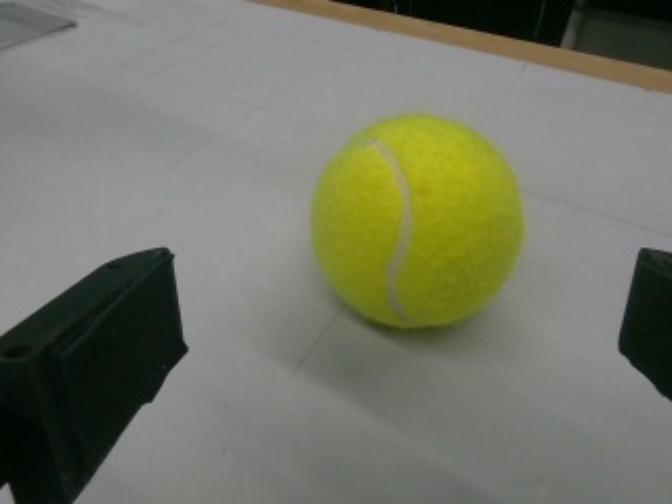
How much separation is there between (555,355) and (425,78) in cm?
20.8

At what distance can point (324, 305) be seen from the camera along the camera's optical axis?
0.540 ft

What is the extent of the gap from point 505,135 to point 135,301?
0.725 feet

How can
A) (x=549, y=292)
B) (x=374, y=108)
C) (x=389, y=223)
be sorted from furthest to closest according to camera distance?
(x=374, y=108) → (x=549, y=292) → (x=389, y=223)

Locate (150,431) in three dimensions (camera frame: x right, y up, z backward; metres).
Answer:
(-0.053, -0.052, -0.134)

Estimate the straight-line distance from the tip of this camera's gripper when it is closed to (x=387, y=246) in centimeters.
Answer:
1.2

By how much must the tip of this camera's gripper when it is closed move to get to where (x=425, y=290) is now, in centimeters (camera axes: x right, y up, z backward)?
(0.9, -0.2, -1.0)

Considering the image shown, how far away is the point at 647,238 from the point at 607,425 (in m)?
0.095

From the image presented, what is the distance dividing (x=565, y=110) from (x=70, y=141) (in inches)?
10.90

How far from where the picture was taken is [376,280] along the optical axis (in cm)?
12.3

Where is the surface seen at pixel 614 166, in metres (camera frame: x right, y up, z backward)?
(0.141, 0.043, -0.222)

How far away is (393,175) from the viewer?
11.8 cm

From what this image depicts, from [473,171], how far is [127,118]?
216 mm

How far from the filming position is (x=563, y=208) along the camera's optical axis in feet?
0.654

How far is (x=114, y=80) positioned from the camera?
0.971 feet

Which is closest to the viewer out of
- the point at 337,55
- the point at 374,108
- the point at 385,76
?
the point at 374,108

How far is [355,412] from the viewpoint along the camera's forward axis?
136mm

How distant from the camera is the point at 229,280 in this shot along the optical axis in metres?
0.174

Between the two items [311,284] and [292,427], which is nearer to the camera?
[292,427]

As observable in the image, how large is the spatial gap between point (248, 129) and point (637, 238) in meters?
0.197

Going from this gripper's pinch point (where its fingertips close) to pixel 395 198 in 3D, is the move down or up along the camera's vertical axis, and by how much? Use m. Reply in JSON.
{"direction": "up", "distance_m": 0.022}

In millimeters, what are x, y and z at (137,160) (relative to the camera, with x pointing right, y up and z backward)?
(-98, 46, -232)

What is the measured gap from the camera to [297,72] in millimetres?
303

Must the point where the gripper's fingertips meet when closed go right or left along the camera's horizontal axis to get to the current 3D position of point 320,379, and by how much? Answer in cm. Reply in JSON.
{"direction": "left", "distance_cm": 2.0}

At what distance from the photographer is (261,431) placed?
5.23 inches

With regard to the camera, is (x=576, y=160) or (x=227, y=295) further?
(x=576, y=160)

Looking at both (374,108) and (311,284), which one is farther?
(374,108)
